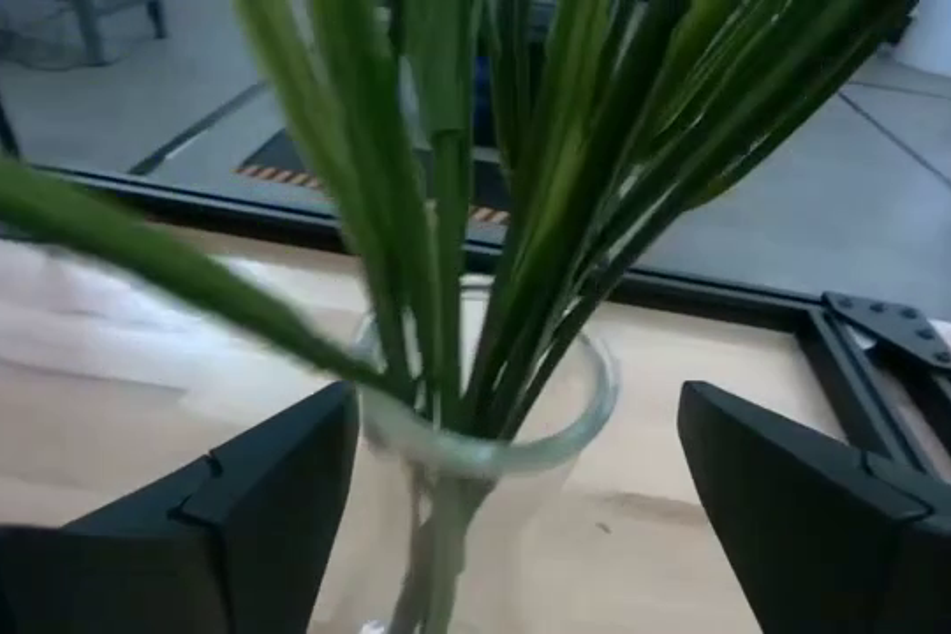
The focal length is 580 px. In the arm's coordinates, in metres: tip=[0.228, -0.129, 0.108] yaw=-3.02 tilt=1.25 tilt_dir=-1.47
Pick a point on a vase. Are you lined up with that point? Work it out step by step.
Vase: at (465, 486)
Spot straight below the gripper: (520, 474)
Error right in the image ≈ -0.011 m
Error up in the image ≈ 0.002 m
Image right, in the arm's axes = (cos(yaw), sin(yaw)) = (cos(-3.02), sin(-3.02)) = (-0.993, -0.121)
Image up, in the arm's axes = (-sin(yaw), cos(yaw)) = (0.121, -0.993)
Move = error right × image right + error up × image up = -0.011 × (-0.993, -0.121) + 0.002 × (0.121, -0.993) = (0.011, -0.001) m
Goal = tip + move = (0.228, -0.129) + (0.011, -0.001) = (0.239, -0.130) m
Distance to move = √(0.011² + (-0.001)²) = 0.011 m
Lined up (within 0.02 m)? 0.011 < 0.02, so yes
